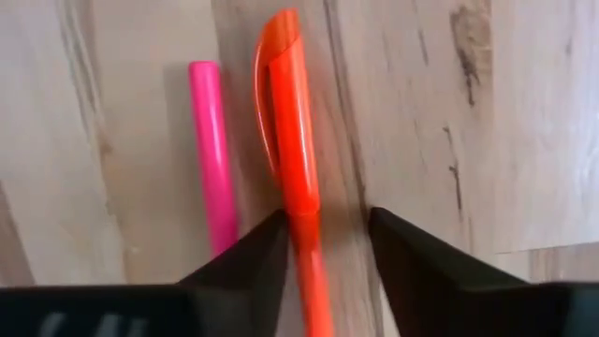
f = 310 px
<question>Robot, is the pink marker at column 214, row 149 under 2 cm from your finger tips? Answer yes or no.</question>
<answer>No</answer>
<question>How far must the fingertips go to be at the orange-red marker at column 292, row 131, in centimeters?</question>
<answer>4.0</answer>
